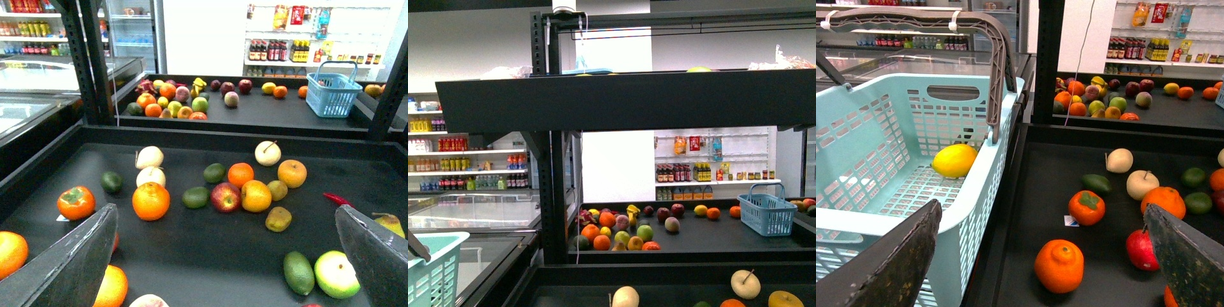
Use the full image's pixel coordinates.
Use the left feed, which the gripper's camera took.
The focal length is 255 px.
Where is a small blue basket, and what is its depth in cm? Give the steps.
Location: (334, 92)
Edge pixels: (307, 88), (362, 88)
Span in pixels = 362 − 307 = 55 px
True span ≈ 28.3 cm
Distance = focal length × true span ÷ span in pixels = 255 × 28.3 ÷ 55 = 131.2 cm
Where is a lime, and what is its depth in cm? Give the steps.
Location: (297, 271)
Edge pixels: (285, 280), (310, 267)
Span in pixels = √((310 − 285)² + (280 − 267)²) = 28 px
True span ≈ 5.7 cm
Distance = focal length × true span ÷ span in pixels = 255 × 5.7 ÷ 28 = 51.9 cm
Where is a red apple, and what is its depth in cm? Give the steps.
Location: (225, 196)
Edge pixels: (212, 204), (239, 191)
Span in pixels = √((239 − 212)² + (204 − 191)²) = 30 px
True span ≈ 7.9 cm
Distance = focal length × true span ÷ span in pixels = 255 × 7.9 ÷ 30 = 67.2 cm
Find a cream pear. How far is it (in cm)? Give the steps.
Location: (268, 152)
Edge pixels: (254, 153), (281, 153)
Span in pixels = 281 − 254 = 27 px
True span ≈ 9.1 cm
Distance = focal length × true span ÷ span in pixels = 255 × 9.1 ÷ 27 = 85.9 cm
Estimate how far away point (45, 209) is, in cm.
70.7
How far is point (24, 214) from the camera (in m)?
0.690
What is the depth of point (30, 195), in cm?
75.4
